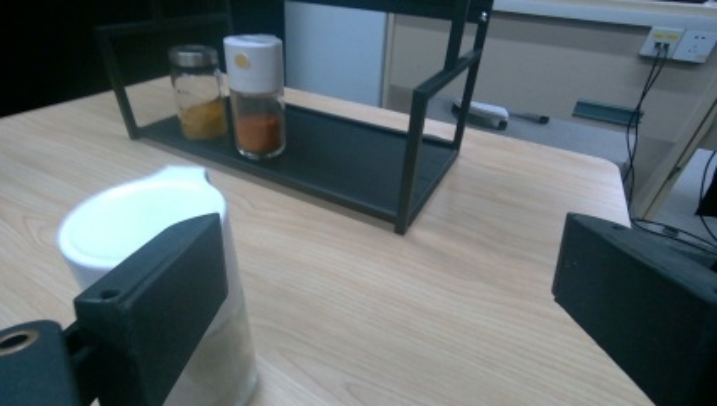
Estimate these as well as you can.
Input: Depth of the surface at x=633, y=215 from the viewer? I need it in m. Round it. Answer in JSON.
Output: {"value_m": 1.63}
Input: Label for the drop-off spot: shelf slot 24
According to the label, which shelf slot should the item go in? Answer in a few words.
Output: Shelf slot 24
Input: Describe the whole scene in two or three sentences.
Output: Two dark gripper fingers reach over a light wood-grain table, with a white-topped container close by on the left. Further back, a black metal rack holds two glass jars of coloured powder. Behind the table are a pale wall, power outlets and some dangling cables.
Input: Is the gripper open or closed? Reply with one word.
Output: Open
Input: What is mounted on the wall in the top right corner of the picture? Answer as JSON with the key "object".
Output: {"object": "power outlets"}
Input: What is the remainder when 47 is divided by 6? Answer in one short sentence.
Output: The remainder is 5.
